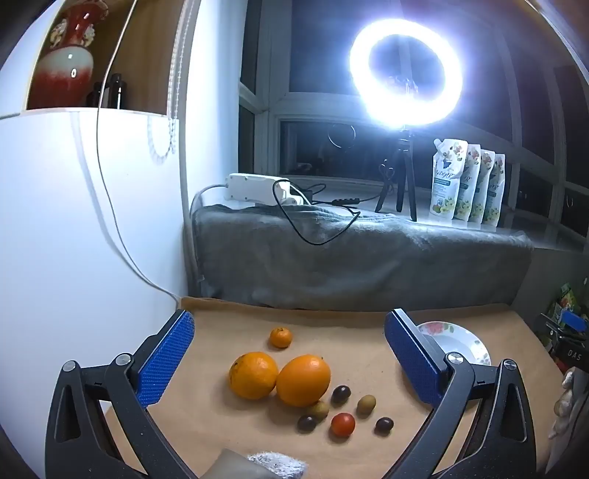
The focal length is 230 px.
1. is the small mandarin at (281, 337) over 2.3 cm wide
yes
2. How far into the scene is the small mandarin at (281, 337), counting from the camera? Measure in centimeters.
35.4 cm
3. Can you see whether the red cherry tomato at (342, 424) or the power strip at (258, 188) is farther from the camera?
the power strip
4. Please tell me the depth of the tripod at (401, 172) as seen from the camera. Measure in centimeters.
44.7 cm
